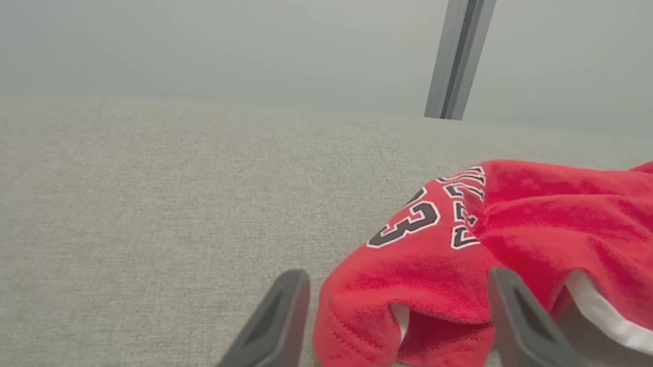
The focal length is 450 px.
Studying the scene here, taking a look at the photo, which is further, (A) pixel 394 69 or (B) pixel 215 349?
(A) pixel 394 69

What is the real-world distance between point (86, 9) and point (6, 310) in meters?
0.552

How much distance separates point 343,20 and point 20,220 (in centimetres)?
51.8

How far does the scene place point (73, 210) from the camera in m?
0.246

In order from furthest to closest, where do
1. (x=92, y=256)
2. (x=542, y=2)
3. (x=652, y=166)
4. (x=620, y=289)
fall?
(x=542, y=2)
(x=652, y=166)
(x=92, y=256)
(x=620, y=289)

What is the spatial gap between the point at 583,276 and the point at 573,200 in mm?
44

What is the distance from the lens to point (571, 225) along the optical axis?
0.189 meters

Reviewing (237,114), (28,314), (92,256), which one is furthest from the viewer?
(237,114)

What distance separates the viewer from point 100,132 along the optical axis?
0.329 meters

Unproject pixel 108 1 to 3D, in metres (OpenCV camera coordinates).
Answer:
(-0.271, -0.228, 0.636)

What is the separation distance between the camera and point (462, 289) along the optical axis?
15.9 centimetres

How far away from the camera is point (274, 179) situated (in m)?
0.286

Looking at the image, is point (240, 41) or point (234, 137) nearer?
point (234, 137)

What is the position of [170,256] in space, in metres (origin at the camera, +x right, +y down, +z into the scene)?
(-0.070, 0.034, 0.220)

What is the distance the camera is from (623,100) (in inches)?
29.11

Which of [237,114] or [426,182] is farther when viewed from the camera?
[237,114]

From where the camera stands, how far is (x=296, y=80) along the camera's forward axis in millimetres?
705

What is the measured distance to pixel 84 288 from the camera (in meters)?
0.202

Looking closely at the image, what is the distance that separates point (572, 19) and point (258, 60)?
1.574ft

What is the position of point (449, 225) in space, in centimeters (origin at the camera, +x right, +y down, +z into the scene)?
(4.7, 1.6, 16.9)

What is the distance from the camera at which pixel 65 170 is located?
0.921 ft

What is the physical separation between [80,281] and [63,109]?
205mm

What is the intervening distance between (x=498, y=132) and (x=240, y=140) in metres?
0.223
